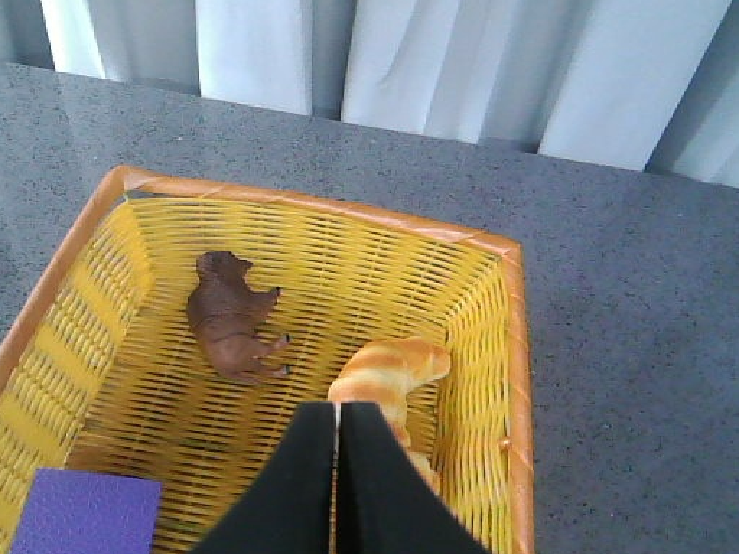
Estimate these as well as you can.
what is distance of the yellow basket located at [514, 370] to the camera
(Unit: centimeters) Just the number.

42.4

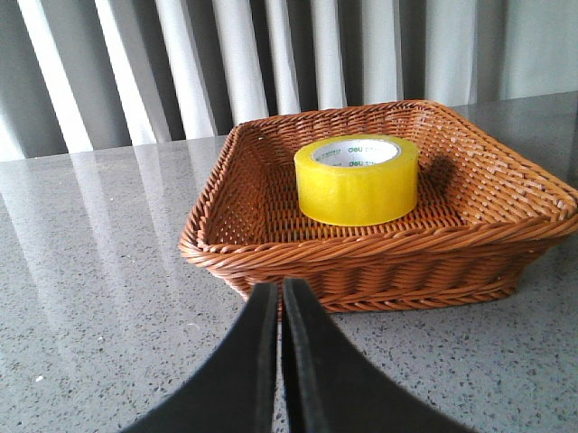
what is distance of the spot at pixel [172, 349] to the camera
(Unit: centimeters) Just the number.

28.7

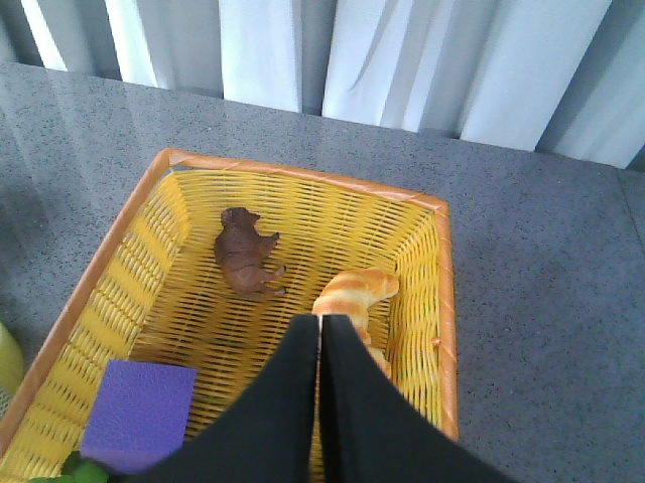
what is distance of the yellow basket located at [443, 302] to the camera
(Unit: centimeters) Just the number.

41.2

